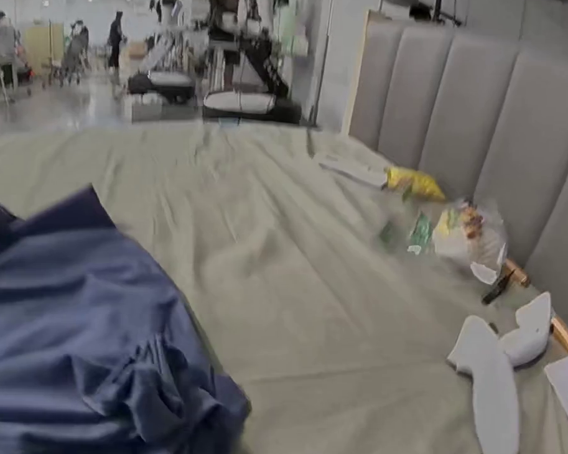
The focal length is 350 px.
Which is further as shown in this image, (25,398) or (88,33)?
(88,33)

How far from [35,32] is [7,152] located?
6.444 metres

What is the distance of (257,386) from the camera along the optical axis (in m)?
0.222

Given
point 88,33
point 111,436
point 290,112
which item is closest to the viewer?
point 111,436

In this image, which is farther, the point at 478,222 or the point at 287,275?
the point at 478,222

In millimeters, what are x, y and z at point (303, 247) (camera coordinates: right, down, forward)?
(22, 22, 396)

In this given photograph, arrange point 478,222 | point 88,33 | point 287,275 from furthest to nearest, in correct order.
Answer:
point 88,33
point 478,222
point 287,275

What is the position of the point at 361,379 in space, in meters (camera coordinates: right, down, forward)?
(0.063, 0.110, 0.250)

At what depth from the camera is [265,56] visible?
2438 mm

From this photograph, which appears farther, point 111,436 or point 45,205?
point 45,205

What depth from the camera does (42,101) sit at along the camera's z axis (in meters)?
3.759

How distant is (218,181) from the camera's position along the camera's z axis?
52.2 cm

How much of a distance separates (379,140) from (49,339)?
0.829m

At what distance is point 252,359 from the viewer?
24.2cm

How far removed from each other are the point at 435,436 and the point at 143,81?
3887mm

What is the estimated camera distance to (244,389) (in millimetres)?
217

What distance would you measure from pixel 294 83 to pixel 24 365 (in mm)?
3999

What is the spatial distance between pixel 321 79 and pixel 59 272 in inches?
133.36

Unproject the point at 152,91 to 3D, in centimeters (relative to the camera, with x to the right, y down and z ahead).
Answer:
(-124.7, -145.1, 336.1)

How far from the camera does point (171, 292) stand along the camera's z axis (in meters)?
0.267

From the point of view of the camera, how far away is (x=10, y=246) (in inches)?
10.61

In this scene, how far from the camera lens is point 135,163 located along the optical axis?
0.544m

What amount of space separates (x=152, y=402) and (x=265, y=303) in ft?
0.508
